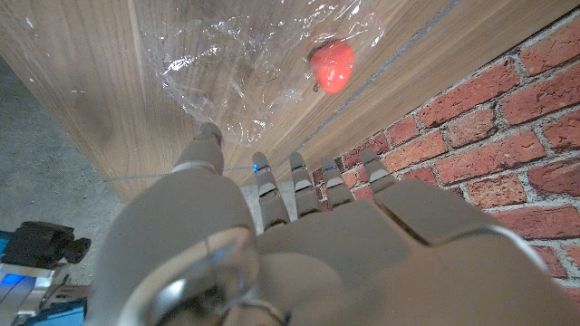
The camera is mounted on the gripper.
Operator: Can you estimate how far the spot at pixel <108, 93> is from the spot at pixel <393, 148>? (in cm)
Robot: Best guess: 66.4 centimetres.
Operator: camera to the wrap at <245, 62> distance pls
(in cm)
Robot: Depth: 26.8 centimetres.
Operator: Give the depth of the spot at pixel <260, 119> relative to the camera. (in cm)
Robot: The camera is 40.6 centimetres from the spot at pixel <260, 119>.
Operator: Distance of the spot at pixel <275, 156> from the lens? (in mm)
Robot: Approximately 624 millimetres.
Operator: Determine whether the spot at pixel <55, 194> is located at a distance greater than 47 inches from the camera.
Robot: Nope
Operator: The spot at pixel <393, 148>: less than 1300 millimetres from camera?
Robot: Yep
